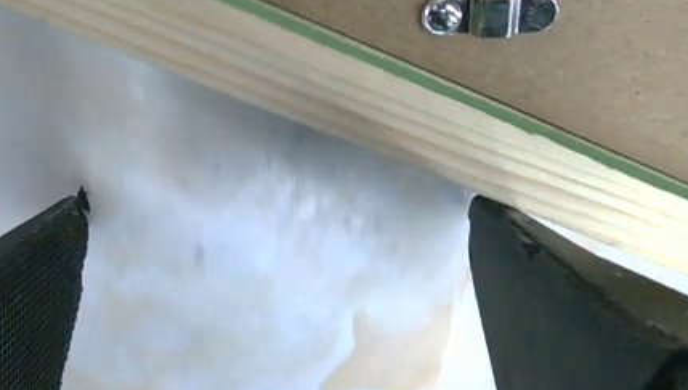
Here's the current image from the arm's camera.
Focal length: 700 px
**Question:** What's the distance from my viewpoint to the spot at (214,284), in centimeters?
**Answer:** 16.4 centimeters

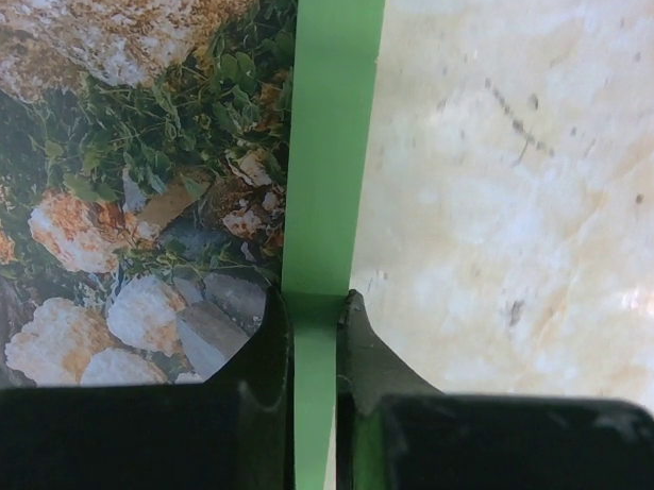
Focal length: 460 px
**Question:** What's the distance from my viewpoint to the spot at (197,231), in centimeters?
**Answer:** 14.7 centimeters

